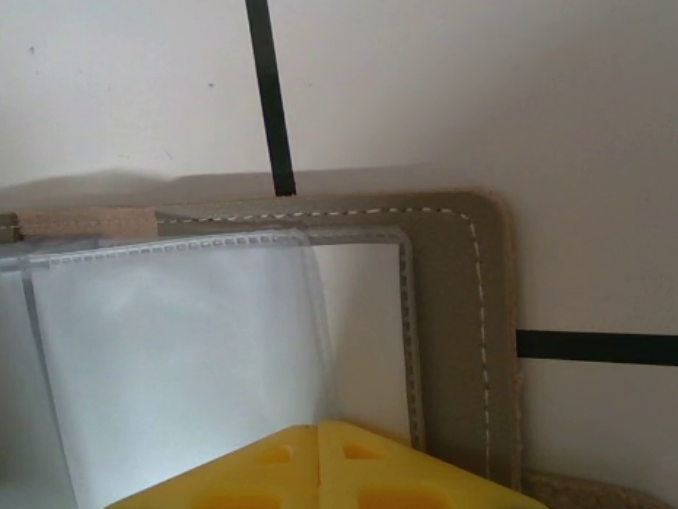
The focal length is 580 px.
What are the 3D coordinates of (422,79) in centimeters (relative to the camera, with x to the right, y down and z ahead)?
(1.1, -2.3, 7.7)

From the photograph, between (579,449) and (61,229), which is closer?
(579,449)

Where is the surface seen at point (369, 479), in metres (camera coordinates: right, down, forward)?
(0.004, 0.028, 0.072)

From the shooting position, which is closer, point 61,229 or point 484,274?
point 484,274

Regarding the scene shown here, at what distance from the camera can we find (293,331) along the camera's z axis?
0.093m

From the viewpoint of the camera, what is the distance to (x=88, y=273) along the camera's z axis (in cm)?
11.0

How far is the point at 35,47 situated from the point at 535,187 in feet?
0.320

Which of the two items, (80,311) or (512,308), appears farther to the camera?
(80,311)

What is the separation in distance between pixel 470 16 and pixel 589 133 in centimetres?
2.1

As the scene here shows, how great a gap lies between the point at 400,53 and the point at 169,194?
4.9 cm

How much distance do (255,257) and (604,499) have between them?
6.0 cm

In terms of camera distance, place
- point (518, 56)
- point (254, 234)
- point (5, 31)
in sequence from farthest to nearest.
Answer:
point (5, 31)
point (254, 234)
point (518, 56)

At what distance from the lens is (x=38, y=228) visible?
117 mm

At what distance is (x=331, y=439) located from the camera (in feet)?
0.272

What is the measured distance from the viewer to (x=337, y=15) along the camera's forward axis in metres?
0.080

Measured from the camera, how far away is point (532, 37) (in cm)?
7.0

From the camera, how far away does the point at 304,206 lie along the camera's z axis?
0.089 meters

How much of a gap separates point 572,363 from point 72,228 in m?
0.093

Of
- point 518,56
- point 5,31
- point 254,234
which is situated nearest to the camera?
point 518,56

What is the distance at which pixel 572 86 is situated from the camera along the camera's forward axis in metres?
0.070

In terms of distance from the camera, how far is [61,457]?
126 millimetres

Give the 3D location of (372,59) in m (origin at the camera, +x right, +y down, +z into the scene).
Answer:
(0.005, -0.027, 0.080)
